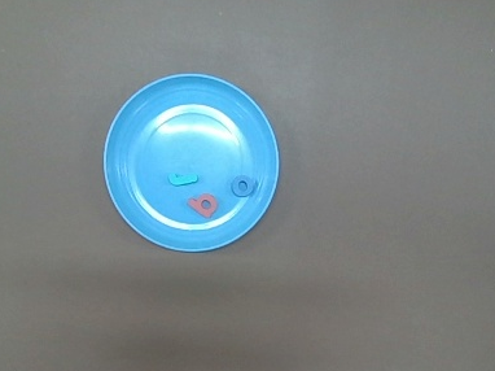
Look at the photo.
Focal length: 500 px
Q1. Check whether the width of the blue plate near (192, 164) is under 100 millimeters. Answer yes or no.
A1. no

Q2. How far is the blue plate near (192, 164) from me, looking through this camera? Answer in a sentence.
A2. The estimated depth of the blue plate near (192, 164) from the camera is 0.583 meters.

